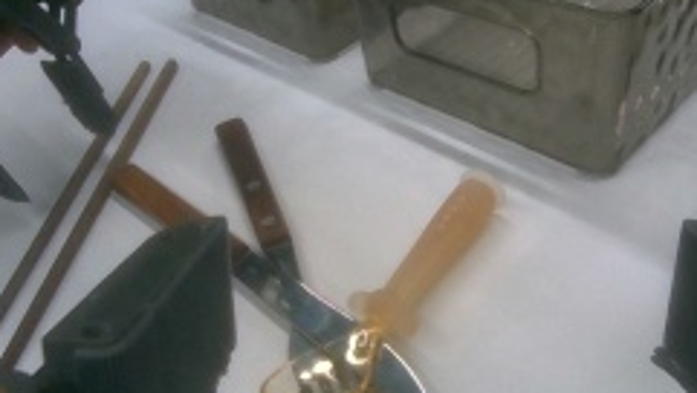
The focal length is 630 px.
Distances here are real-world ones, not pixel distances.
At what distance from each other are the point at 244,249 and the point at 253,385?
0.196ft

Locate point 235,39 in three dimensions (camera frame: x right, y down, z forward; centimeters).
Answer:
(-7.4, -10.4, 42.4)

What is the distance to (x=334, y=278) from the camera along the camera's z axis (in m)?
0.250

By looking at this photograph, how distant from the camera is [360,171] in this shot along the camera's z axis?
29.7 cm

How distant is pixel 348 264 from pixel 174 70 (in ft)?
0.700

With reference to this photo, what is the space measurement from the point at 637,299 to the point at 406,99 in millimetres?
164

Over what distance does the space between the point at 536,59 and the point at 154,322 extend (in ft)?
0.697

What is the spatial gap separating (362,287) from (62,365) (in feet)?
0.593

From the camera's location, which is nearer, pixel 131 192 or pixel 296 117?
pixel 131 192

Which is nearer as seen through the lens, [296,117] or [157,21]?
[296,117]

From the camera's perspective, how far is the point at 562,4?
22.6 cm

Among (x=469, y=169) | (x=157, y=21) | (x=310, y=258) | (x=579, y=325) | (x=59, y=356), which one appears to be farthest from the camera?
(x=157, y=21)

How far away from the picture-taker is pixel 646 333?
205 mm

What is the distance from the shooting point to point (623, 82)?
0.234m

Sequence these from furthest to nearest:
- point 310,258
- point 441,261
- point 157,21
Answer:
point 157,21 → point 310,258 → point 441,261

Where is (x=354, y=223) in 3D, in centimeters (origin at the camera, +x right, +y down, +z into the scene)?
(0.3, 1.2, 27.2)

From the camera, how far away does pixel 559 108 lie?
0.256 m

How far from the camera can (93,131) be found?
0.331 metres

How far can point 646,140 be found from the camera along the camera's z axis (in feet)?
0.896

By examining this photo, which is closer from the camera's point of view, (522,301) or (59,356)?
(59,356)

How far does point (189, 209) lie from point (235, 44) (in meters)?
0.168

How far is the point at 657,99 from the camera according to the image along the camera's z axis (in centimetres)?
26.4

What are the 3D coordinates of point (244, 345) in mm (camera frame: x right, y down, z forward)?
(-38, 55, 234)
